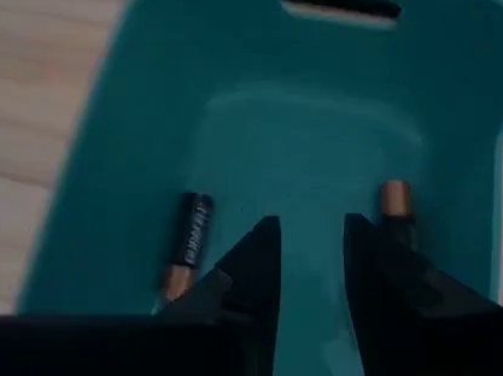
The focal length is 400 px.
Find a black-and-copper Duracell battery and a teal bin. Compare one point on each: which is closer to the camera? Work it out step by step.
Black-and-copper Duracell battery: pixel (196, 205), depth: about 18.4 cm
Teal bin: pixel (268, 105), depth: about 20.5 cm
Depths: 18.4 < 20.5
Answer: black-and-copper Duracell battery
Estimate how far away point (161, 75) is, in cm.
16.0
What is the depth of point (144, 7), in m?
0.137
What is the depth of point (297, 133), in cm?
20.1
